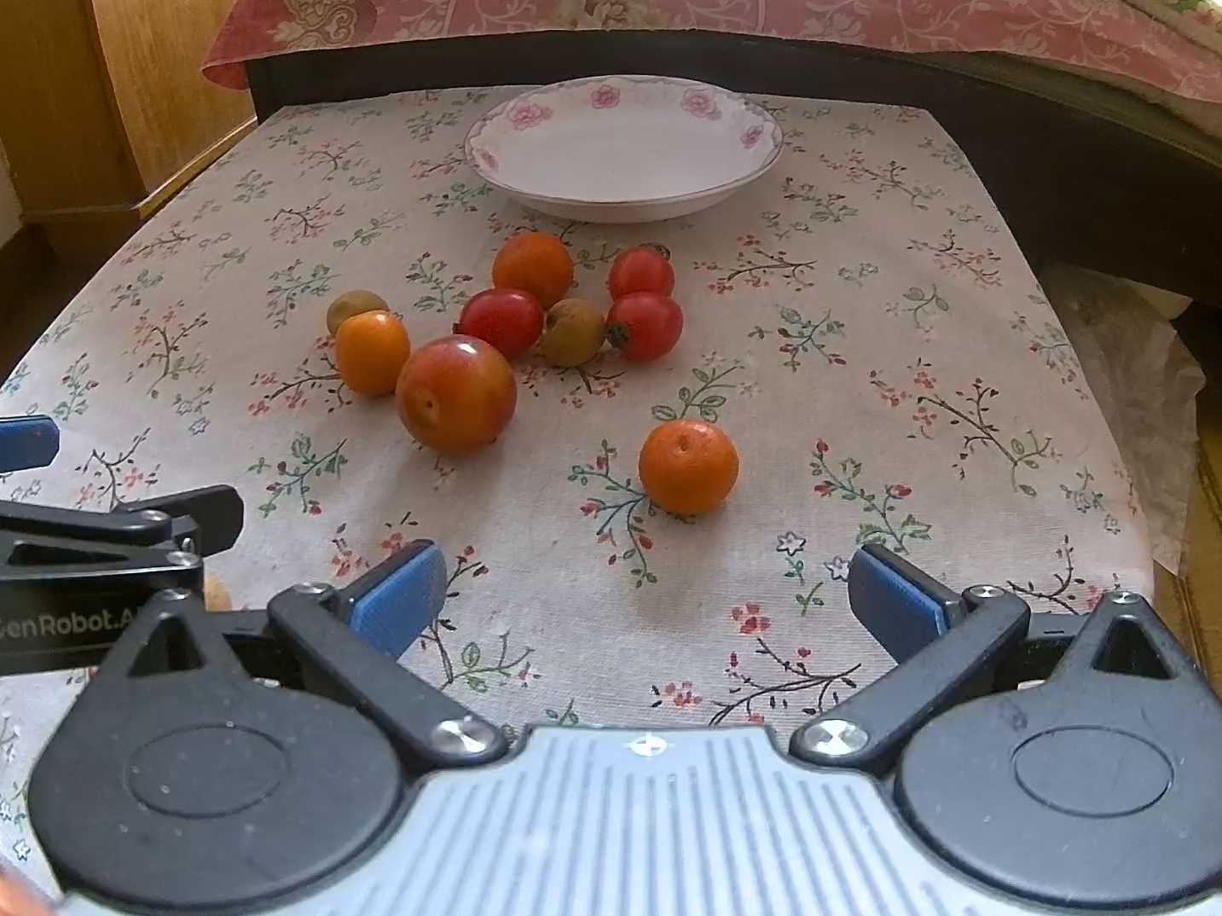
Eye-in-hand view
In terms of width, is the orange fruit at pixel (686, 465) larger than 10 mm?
yes
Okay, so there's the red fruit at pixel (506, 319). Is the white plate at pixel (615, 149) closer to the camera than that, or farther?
farther
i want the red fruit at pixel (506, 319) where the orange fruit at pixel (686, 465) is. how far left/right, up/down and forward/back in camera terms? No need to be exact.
right by 68 mm; down by 53 mm; back by 48 mm
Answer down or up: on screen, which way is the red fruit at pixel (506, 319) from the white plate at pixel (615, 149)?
down
